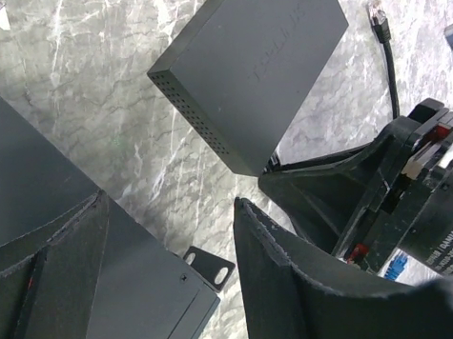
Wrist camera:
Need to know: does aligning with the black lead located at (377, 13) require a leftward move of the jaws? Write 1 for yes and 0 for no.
0
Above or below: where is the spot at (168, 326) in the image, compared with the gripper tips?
The spot at (168, 326) appears below the gripper tips in the image.
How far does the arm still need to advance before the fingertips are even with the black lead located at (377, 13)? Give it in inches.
I'd say 10.9 inches.
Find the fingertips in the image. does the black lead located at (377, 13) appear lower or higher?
In the image, the black lead located at (377, 13) appears higher than the fingertips.
